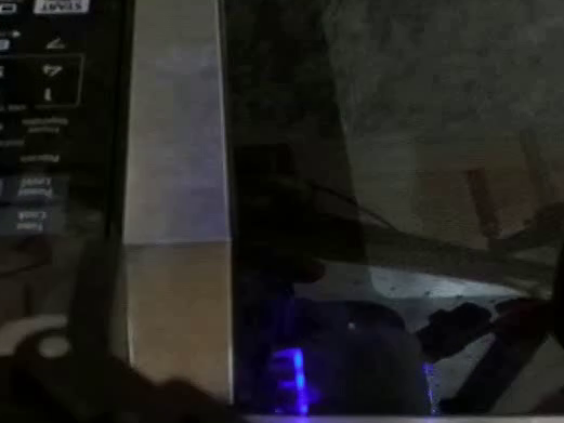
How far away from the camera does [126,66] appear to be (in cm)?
21.2

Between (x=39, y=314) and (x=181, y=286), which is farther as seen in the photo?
(x=39, y=314)

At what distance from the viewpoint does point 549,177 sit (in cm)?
25.5

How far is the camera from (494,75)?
281 millimetres

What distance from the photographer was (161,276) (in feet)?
0.595

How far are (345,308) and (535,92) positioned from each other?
0.375 feet

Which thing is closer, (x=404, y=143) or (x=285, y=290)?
(x=285, y=290)

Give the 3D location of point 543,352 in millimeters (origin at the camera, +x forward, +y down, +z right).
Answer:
(212, 36, 66)

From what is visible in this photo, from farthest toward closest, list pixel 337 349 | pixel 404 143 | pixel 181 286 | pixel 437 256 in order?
pixel 404 143
pixel 437 256
pixel 337 349
pixel 181 286

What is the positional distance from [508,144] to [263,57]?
0.280 feet

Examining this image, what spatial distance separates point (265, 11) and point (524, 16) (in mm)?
94

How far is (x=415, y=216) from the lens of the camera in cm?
23.9

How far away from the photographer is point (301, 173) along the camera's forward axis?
0.804ft

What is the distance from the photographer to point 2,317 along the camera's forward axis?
205 millimetres

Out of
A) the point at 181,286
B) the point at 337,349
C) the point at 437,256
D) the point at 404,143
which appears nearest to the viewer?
the point at 181,286

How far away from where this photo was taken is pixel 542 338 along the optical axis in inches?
8.50

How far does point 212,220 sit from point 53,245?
5.9 centimetres

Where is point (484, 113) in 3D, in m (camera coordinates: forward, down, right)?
(0.269, -0.033, 0.066)

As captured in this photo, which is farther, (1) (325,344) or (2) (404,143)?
(2) (404,143)

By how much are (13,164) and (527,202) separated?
0.156 metres

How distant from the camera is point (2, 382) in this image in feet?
0.360

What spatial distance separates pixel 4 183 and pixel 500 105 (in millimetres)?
163

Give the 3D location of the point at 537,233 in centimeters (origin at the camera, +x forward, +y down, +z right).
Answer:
(24.1, 0.6, 7.3)
